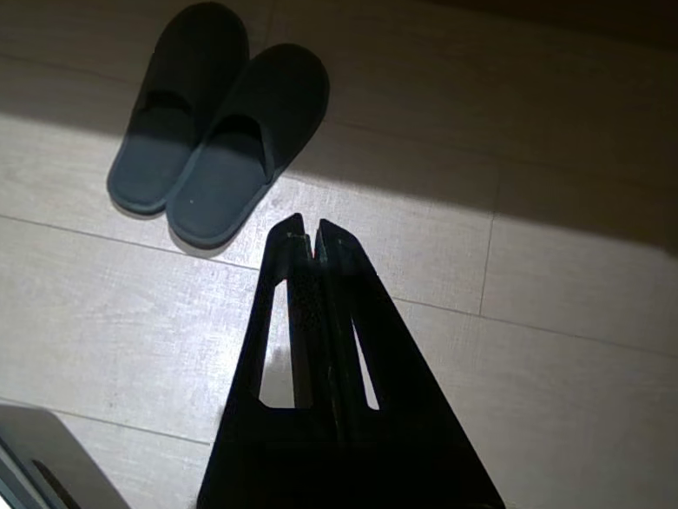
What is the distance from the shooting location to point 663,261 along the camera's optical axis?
2.298ft

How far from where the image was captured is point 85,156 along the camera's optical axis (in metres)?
0.62

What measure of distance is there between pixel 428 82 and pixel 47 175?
0.47 meters

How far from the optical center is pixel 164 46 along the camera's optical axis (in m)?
0.64

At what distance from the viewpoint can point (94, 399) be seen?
0.57 m

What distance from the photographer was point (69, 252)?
59.9 centimetres

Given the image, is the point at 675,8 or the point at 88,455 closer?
the point at 88,455

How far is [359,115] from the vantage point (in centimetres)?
68.5

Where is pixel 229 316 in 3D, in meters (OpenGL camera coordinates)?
(-0.123, -0.069, -0.613)

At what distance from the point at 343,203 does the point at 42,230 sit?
13.59 inches

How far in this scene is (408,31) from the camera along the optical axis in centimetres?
71.9

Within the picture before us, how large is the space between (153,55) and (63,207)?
0.21m

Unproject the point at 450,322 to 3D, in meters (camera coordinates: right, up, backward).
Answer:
(0.121, -0.076, -0.648)

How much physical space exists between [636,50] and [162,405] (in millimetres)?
722

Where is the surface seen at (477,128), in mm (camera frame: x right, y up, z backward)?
(162, 151, -703)

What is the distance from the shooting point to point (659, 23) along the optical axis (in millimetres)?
770

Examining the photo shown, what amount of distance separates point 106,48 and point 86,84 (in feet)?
0.17

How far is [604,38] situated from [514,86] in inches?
5.55

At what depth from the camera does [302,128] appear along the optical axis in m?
0.65
